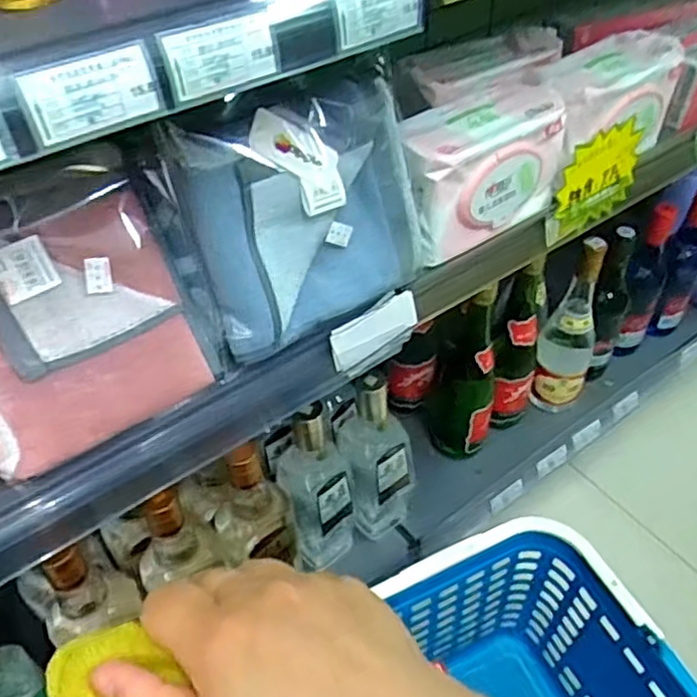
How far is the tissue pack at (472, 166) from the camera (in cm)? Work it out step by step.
Opposite edges: (403, 150), (566, 119)
True size ≈ 15.2 cm
Apparent size = sqrt((566 - 403)^2 + (150 - 119)^2) = 166 px
Focal length ≈ 690 px
Distance from the camera = focal length * true size / apparent size = 690 * 15.2 / 166 = 63.2 cm
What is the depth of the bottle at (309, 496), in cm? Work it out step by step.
Opposite edges: (294, 415), (338, 560)
True size ≈ 16.1 cm
Apparent size = sqrt((338 - 294)^2 + (560 - 415)^2) = 152 px
Distance from the camera = focal length * true size / apparent size = 690 * 16.1 / 152 = 73.1 cm
